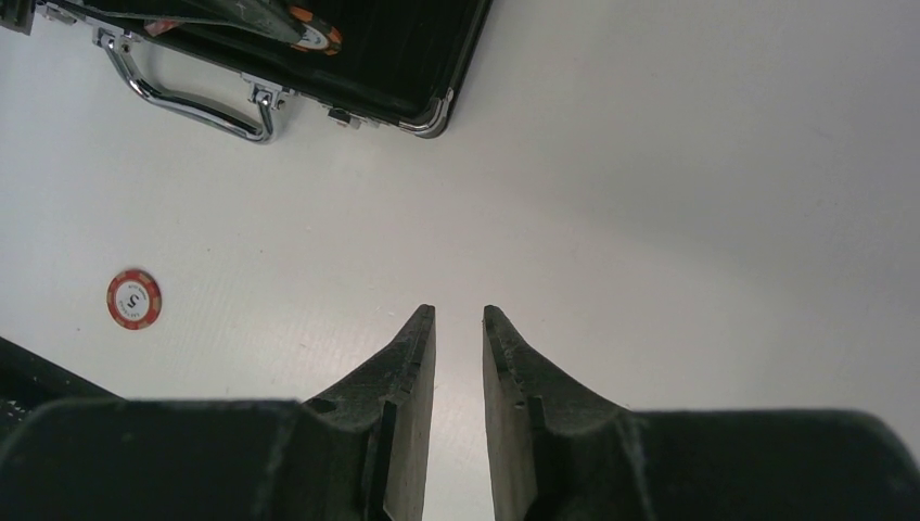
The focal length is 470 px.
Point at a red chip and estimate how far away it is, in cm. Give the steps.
Pixel: (136, 299)
Opposite edges: (125, 272), (143, 326)
Size in pixels = √((143 - 125)² + (326 - 272)²) = 57 px
Actual size ≈ 3.8 cm
Depth = focal length × actual size / size in pixels = 470 × 3.8 / 57 = 31.3 cm
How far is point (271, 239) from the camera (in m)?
0.290
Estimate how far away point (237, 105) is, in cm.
28.8
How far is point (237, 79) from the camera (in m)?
0.287
